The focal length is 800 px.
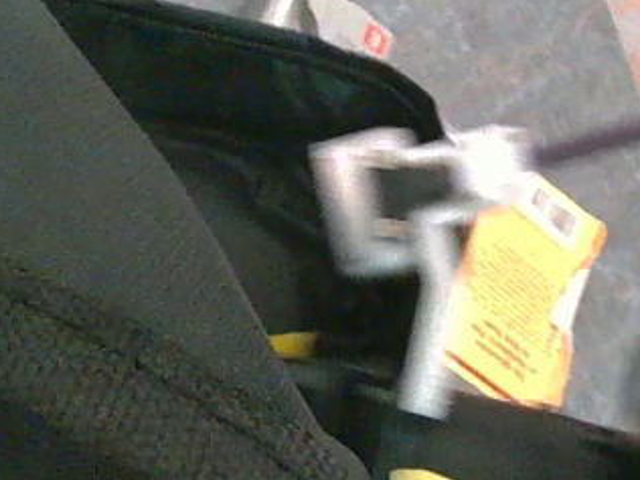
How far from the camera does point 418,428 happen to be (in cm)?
20.4

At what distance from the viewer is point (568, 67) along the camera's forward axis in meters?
0.675

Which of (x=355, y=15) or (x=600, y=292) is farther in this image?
(x=600, y=292)

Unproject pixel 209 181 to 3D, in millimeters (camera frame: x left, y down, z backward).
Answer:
(43, -23, -317)

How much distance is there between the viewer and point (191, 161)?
0.315 m

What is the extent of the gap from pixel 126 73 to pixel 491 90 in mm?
383

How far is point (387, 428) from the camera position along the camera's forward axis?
18.3 cm

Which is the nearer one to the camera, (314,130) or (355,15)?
(314,130)

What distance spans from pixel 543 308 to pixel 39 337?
1.697 ft

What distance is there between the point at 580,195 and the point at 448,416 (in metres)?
0.478

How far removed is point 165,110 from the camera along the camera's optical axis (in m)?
0.305

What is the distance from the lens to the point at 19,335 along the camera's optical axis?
0.063 m

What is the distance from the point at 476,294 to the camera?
52.1 cm

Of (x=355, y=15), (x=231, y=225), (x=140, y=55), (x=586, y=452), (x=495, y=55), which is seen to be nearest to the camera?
(x=586, y=452)

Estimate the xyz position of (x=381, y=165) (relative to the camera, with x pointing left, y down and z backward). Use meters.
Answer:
(-0.017, -0.020, -0.210)

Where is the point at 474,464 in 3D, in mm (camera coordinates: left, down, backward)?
(-39, 56, -199)

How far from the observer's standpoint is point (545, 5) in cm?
67.5

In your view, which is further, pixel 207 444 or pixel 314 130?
pixel 314 130

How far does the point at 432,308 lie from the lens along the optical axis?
0.675 ft

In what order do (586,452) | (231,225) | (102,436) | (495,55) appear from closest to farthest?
(102,436)
(586,452)
(231,225)
(495,55)

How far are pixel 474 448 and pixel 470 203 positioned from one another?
0.205ft

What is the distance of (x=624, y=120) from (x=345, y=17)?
34.4 centimetres

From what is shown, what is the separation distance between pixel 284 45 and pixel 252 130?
4.1 cm
